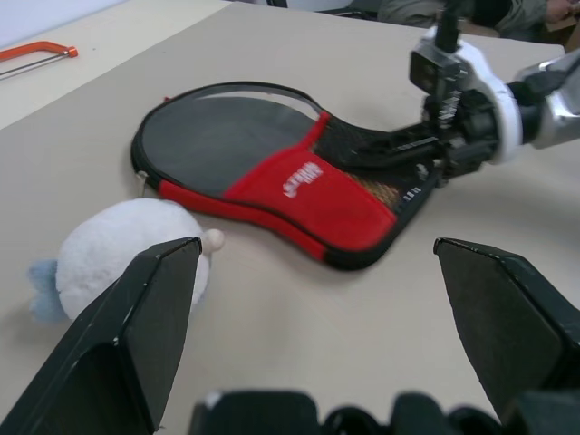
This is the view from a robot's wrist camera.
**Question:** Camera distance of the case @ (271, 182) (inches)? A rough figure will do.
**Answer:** 11 in

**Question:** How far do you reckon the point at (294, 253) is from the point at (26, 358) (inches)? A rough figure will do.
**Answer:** 7 in

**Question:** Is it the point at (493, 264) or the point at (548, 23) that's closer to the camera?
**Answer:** the point at (493, 264)

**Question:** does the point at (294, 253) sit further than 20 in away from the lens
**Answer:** no

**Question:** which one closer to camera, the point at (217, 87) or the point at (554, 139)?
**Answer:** the point at (554, 139)

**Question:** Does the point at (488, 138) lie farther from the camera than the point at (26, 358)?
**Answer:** yes

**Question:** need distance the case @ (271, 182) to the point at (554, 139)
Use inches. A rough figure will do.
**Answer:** 8 in

